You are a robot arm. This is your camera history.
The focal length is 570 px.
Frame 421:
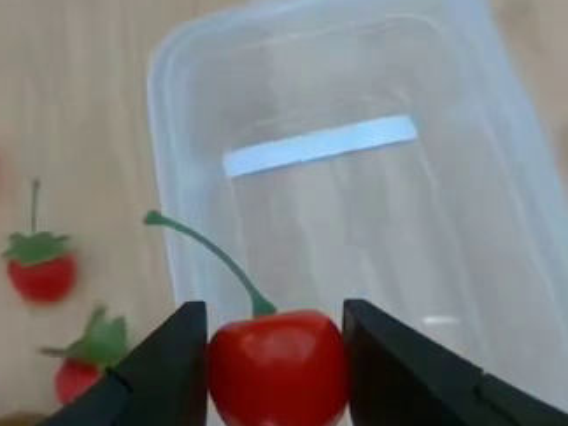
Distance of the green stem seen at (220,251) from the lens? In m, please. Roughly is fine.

0.23m, roughly.

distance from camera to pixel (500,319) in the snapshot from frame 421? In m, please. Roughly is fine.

The depth is 0.22m.

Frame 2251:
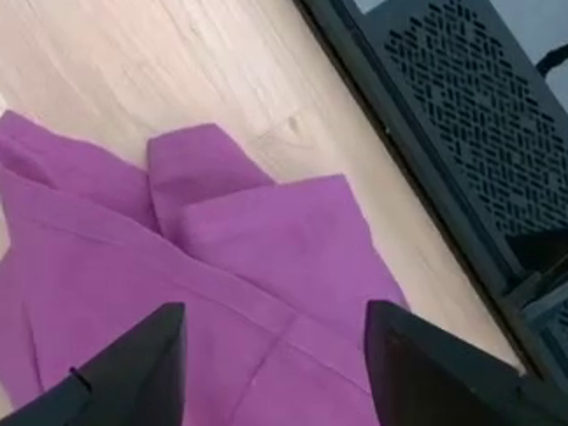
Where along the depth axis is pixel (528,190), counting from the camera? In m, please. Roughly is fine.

I'd estimate 0.67m.

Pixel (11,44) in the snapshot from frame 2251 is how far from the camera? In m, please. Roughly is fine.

The depth is 0.27m.

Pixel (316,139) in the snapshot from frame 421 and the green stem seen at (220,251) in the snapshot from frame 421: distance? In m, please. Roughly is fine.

I get 0.06m.

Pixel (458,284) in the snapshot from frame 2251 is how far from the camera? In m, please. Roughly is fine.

Close to 0.32m.

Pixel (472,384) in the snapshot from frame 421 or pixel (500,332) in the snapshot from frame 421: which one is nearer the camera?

Pixel (472,384) in the snapshot from frame 421, by the look of it.

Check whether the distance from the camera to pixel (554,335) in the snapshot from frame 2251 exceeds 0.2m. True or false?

true

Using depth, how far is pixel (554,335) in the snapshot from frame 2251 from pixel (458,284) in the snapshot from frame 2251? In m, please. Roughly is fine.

Somewhere around 0.05m.

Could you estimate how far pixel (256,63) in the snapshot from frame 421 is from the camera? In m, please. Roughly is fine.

Around 0.26m.

